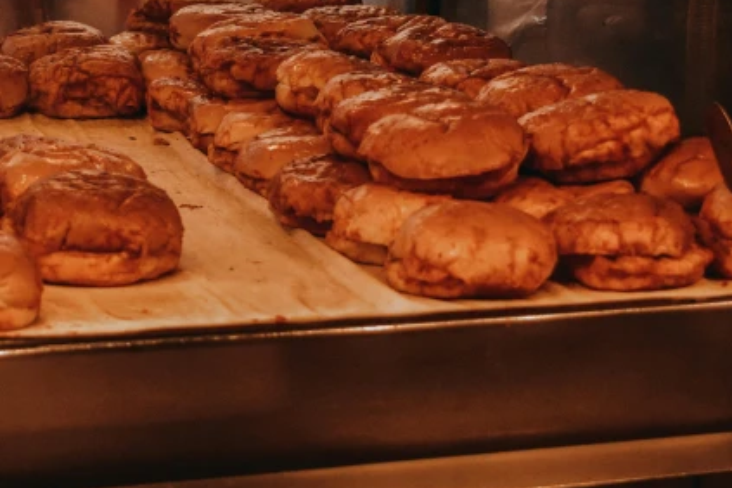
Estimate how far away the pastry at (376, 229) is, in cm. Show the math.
Endpoints: (422, 192), (358, 263)
True size ≈ 14.6 cm
Size in pixels = √((422 − 358)² + (263 − 192)²) = 96 px
Focal length ≈ 1600 px
Distance from the camera = focal length × true size / size in pixels = 1600 × 14.6 / 96 = 243.3 cm
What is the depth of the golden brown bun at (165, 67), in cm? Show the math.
Endpoints: (141, 69), (188, 61)
True size ≈ 11.3 cm
Size in pixels = √((188 − 141)² + (69 − 61)²) = 48 px
Distance from the camera = focal length × true size / size in pixels = 1600 × 11.3 / 48 = 376.7 cm
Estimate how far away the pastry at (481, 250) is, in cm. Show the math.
Endpoints: (388, 252), (558, 252)
True size ≈ 23.9 cm
Size in pixels = 558 − 388 = 170 px
Distance from the camera = focal length × true size / size in pixels = 1600 × 23.9 / 170 = 224.9 cm
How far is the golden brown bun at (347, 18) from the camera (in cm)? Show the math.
Endpoints: (322, 39), (386, 7)
True size ≈ 17.8 cm
Size in pixels = √((386 − 322)² + (39 − 7)²) = 72 px
Distance from the camera = focal length × true size / size in pixels = 1600 × 17.8 / 72 = 395.6 cm
